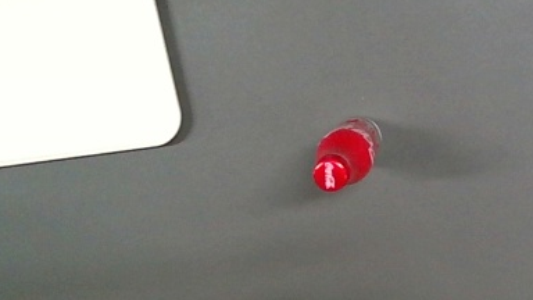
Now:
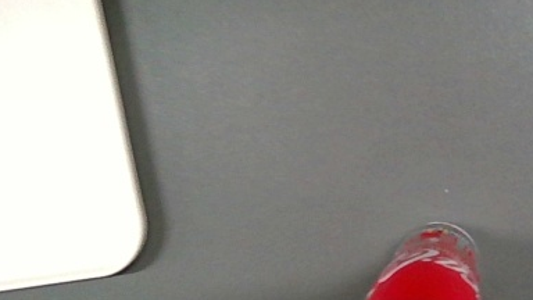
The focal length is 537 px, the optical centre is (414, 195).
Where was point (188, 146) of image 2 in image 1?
[206, 67]
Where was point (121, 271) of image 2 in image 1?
[165, 144]
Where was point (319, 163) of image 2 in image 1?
[288, 80]
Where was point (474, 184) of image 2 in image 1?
[378, 94]
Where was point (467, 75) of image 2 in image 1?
[375, 30]
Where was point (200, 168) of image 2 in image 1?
[215, 81]
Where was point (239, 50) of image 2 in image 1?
[238, 9]
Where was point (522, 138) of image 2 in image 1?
[406, 68]
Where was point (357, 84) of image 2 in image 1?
[310, 33]
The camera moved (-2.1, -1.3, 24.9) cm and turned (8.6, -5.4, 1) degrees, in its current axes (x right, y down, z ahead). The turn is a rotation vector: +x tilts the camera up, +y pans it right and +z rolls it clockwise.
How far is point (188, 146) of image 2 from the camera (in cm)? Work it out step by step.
Same point in image 1: (206, 67)
Lens distortion: small
Without the rotation = (206, 67) rotated by (-8.6, 5.4, -1) degrees = (265, 155)
Shift in x = 265 - 188 = 77 px
Pixels from centre = 265 - 414 = -149 px
Depth = (focal length × move right - pixels from centre × move ahead) / shift = (537 × (-2.1) - (-149) × 24.9) / 77 = (-1127.7 - (-3710.1)) / 77 = 2582.4 / 77 = 33.5 cm
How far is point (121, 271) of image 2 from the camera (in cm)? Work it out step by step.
Same point in image 1: (165, 144)
Lens distortion: small
Without the rotation = (165, 144) rotated by (-8.6, 5.4, -1) degrees = (225, 229)
Shift in x = 225 - 121 = 104 px
Pixels from centre = 225 - 414 = -189 px
Depth = (focal length × move right - pixels from centre × move ahead) / shift = (537 × (-2.1) - (-189) × 24.9) / 104 = (-1127.7 - (-4706.1)) / 104 = 3578.4 / 104 = 34.4 cm
